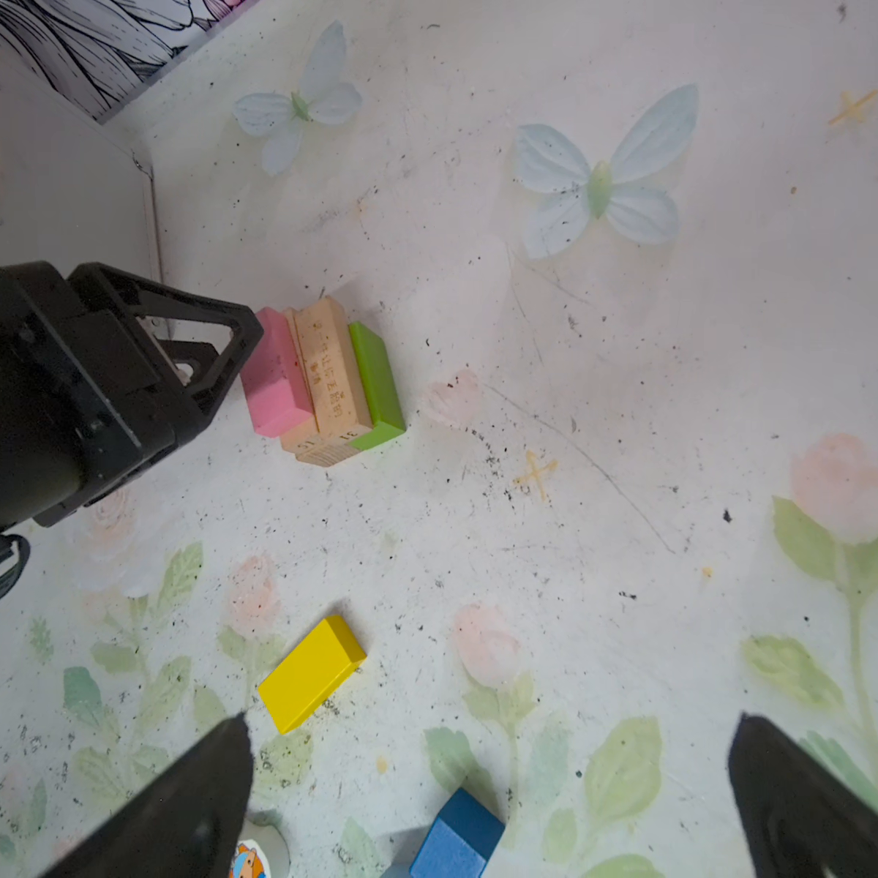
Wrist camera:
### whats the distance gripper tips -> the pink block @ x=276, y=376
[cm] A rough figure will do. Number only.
22

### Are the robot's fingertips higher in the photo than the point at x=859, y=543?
No

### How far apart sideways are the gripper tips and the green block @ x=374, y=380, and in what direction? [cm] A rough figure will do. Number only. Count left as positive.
+6

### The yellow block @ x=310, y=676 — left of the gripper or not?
Yes

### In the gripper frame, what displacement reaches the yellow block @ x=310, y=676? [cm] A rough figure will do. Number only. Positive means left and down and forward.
+10, +14, +14

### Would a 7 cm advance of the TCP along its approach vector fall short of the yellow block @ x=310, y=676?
Yes

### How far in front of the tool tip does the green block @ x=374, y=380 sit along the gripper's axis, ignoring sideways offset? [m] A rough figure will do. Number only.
0.21

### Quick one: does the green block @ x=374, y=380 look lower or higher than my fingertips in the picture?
Higher

